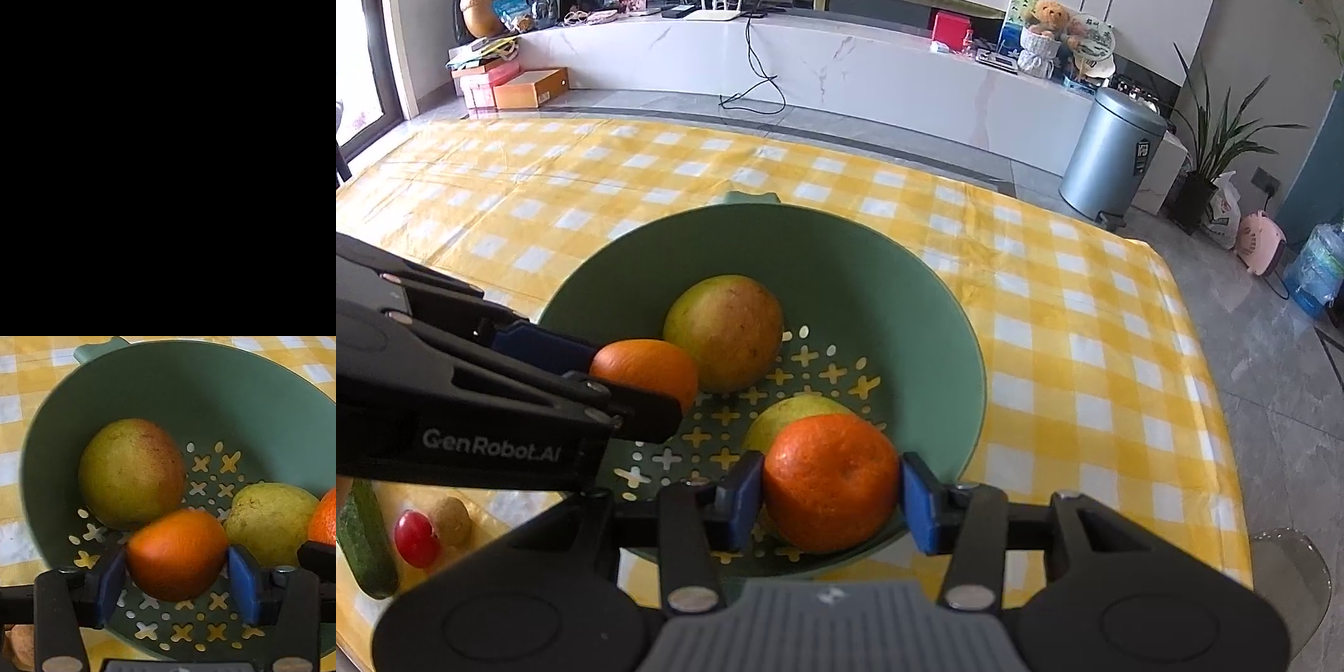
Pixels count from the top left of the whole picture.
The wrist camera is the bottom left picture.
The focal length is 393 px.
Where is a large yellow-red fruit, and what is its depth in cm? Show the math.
Pixel: (131, 471)
Opposite edges: (82, 497), (178, 448)
Size in the image = √((178 − 82)² + (497 − 448)²) = 108 px
True size ≈ 6.1 cm
Distance = focal length × true size / size in the image = 393 × 6.1 / 108 = 22.2 cm
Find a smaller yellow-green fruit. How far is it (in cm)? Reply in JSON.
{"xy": [268, 522], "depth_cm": 20.1}
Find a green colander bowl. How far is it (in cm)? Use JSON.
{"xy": [229, 381], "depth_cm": 26.1}
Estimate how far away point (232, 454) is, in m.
0.29
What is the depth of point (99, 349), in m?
0.22
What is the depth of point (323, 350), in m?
0.43
